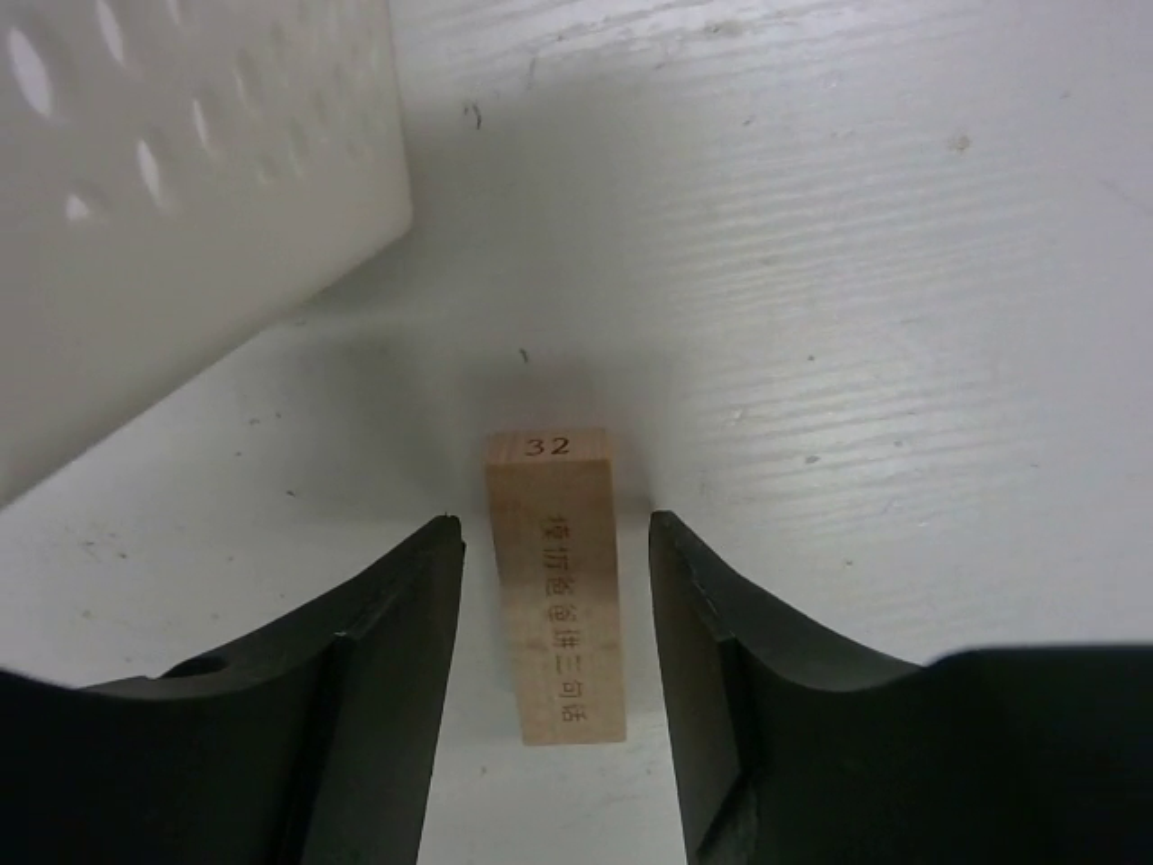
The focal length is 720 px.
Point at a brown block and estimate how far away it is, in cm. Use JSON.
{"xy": [550, 478], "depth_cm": 13.4}
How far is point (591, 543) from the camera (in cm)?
14.1
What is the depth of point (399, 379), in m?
0.144
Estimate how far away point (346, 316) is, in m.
0.138
